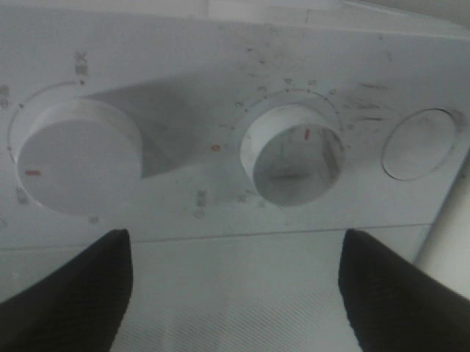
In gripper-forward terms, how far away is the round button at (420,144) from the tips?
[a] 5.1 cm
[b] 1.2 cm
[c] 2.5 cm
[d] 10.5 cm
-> a
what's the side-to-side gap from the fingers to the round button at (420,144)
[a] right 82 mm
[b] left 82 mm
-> a
